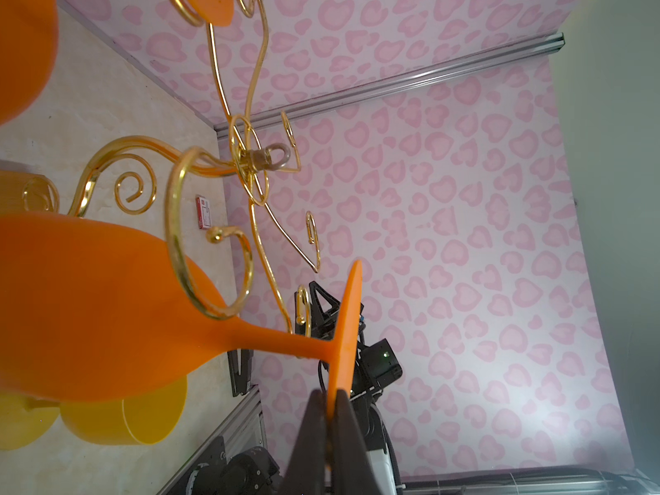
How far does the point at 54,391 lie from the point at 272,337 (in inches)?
3.28

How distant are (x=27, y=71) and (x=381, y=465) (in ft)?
1.76

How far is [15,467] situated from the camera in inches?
11.05

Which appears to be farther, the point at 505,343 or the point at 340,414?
the point at 505,343

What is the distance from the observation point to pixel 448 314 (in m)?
0.76

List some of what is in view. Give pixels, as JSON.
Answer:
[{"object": "orange plastic wine glass", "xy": [69, 308]}]

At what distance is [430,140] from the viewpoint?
77.5cm

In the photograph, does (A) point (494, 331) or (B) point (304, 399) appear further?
(B) point (304, 399)

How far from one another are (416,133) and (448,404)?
699 millimetres

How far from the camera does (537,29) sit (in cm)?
68.7

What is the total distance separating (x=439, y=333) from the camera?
0.76 m

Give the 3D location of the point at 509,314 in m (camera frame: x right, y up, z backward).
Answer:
(0.474, -0.168, -0.737)

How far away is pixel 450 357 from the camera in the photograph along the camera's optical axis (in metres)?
0.75

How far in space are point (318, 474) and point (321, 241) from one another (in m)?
0.76

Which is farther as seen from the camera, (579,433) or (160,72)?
(579,433)

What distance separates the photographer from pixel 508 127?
74.6 centimetres

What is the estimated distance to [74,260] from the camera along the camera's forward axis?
0.10 metres

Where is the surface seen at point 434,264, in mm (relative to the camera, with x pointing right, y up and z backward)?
(287, -44, -769)
